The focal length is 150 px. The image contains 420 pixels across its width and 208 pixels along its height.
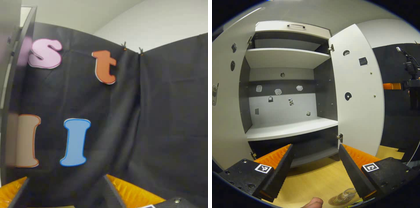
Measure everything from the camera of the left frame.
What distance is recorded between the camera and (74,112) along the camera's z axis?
0.771m

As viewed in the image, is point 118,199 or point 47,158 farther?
point 47,158

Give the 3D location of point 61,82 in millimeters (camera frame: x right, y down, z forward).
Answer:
(-227, -139, 748)

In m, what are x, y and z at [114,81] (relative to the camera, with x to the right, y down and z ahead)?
(0.073, -0.174, 0.947)

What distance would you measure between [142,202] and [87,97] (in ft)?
2.512

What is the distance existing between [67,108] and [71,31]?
0.614m

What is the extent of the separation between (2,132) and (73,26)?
8.271ft

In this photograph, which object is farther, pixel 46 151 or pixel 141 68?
pixel 141 68

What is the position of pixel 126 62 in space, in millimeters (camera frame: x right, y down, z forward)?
(186, -352, 1040)

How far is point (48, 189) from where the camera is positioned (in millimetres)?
639

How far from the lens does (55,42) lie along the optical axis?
754mm

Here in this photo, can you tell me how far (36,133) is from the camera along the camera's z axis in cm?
64.5

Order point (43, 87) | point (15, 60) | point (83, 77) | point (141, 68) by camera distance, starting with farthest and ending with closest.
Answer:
point (141, 68) > point (83, 77) > point (43, 87) > point (15, 60)

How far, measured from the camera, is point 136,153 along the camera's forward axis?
0.922 metres

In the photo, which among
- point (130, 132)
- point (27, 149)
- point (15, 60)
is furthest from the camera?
point (130, 132)

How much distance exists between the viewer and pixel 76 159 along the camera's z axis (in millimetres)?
747

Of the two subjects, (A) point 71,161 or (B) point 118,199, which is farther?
(A) point 71,161

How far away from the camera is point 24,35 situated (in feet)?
1.089

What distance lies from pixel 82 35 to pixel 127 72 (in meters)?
0.439

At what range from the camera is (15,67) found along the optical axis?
30.2 centimetres

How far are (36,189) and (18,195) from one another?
0.763 m

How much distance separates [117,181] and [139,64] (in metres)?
1.129

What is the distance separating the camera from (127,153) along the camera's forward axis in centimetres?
92.1
